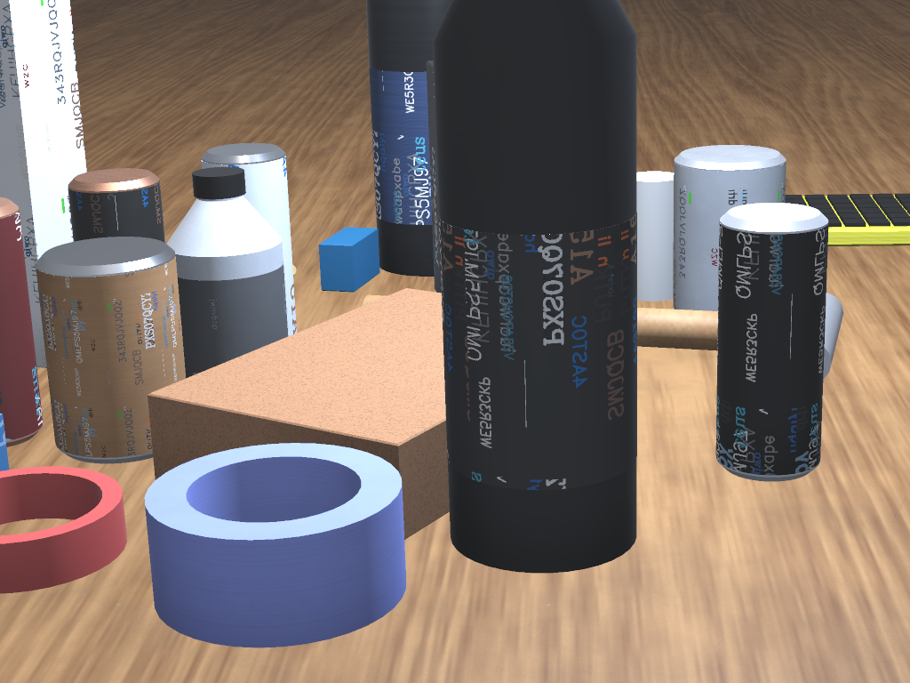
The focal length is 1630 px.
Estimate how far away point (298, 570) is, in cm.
66.1
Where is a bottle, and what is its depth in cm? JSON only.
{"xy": [227, 273], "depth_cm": 92.0}
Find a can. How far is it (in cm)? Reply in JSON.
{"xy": [770, 340], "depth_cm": 79.8}
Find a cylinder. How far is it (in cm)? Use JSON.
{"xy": [655, 236], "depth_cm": 113.9}
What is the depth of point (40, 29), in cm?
100.7
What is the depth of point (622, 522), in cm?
74.0
